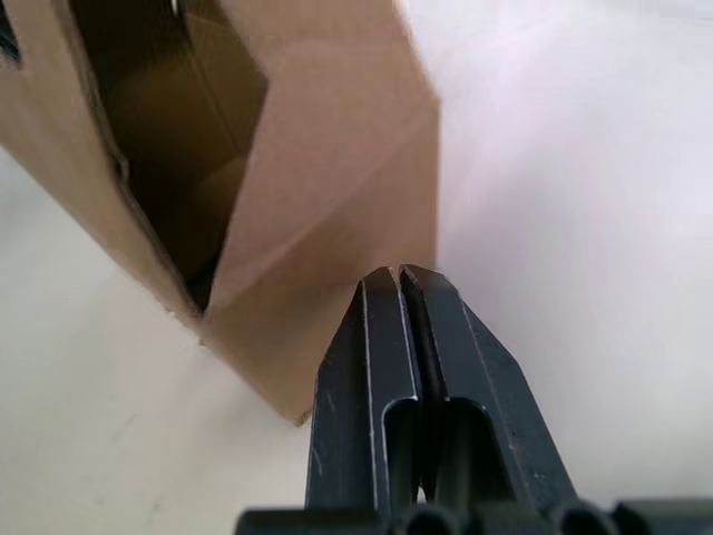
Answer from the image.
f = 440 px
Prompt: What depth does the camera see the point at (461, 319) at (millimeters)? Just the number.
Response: 71

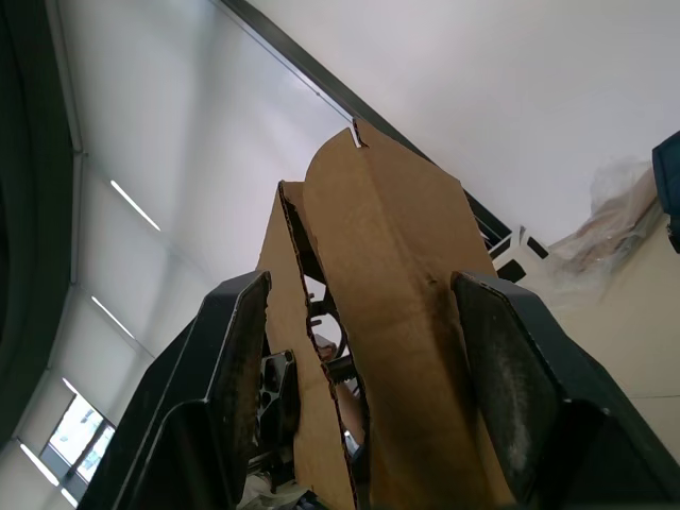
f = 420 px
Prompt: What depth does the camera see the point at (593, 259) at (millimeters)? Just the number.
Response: 520

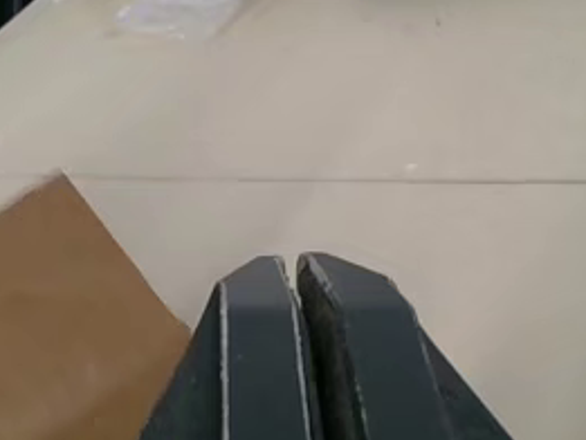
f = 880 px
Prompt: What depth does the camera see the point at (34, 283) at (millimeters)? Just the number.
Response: 150

